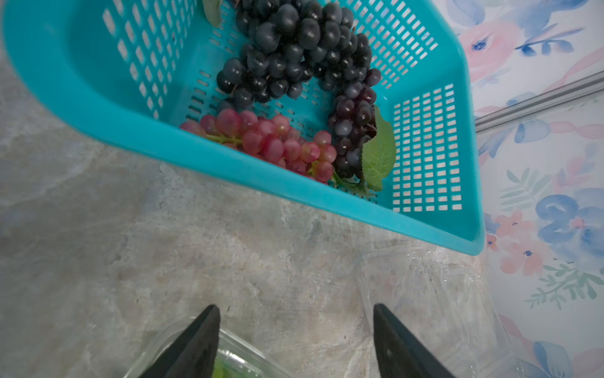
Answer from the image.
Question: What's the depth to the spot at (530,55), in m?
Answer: About 0.431m.

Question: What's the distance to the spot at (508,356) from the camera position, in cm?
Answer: About 46.9cm.

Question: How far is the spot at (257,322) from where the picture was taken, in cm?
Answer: Roughly 18.8cm.

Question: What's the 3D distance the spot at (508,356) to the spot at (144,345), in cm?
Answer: I'd say 70.3cm.

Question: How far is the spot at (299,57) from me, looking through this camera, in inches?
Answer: Looks like 7.1in.

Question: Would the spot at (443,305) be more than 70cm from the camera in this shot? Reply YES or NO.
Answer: NO.

